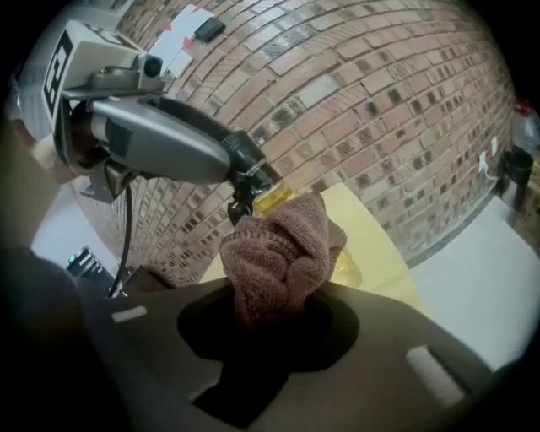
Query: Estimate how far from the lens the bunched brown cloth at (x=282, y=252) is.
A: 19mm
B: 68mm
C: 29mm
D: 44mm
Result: B
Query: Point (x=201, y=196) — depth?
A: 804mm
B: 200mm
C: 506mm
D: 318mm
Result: C
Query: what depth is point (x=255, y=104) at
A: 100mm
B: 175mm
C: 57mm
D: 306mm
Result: D
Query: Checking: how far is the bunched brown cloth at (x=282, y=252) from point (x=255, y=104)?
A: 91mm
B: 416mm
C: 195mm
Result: B
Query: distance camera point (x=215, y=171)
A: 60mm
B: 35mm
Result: A
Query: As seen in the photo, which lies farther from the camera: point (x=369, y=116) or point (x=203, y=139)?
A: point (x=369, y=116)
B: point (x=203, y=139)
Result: A
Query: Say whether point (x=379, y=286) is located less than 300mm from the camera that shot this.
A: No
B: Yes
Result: B
